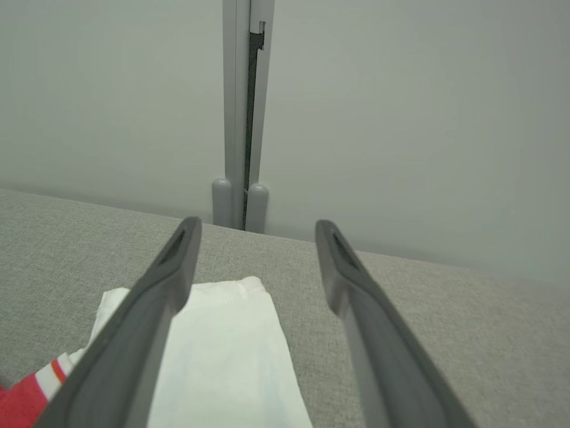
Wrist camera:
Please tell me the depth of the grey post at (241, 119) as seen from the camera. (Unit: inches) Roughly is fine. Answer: 19 in
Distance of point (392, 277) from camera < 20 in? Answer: Yes
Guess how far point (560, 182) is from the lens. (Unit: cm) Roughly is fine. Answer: 47 cm
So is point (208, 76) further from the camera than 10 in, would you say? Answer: Yes
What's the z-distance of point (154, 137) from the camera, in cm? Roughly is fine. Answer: 50 cm
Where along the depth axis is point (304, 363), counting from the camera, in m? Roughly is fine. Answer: 0.19 m
